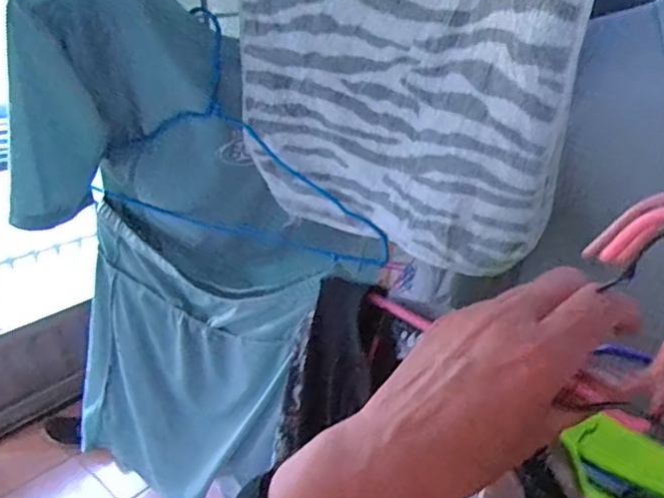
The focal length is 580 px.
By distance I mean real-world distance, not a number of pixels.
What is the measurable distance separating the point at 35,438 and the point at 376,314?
193.0 cm

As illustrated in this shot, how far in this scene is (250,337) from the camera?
631mm

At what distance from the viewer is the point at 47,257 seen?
7.004ft

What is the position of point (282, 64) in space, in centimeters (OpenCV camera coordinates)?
(-4.5, -16.8, 52.3)

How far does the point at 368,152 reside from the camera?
1.650ft

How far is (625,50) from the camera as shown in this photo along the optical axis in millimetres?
374

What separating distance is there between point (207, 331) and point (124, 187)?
7.43 inches

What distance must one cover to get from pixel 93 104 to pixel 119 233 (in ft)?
0.519

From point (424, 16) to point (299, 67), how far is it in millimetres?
132

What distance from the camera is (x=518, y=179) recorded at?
39.1cm

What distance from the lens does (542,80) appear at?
36.5 cm

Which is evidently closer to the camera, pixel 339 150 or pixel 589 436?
pixel 589 436

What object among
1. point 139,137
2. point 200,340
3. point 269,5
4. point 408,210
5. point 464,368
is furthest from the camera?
point 200,340

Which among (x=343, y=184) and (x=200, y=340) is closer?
(x=343, y=184)

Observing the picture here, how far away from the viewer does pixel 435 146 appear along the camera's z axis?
0.435 meters

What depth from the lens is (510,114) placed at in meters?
0.378

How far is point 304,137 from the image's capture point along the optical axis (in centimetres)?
54.1

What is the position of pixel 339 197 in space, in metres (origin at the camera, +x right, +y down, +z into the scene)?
(0.008, -0.049, 0.538)

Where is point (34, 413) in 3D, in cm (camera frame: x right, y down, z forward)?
(-98.3, 54.4, 190.5)

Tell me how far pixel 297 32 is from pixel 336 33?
0.141 feet

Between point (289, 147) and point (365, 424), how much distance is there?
0.335 metres

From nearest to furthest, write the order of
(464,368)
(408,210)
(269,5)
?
(464,368)
(408,210)
(269,5)
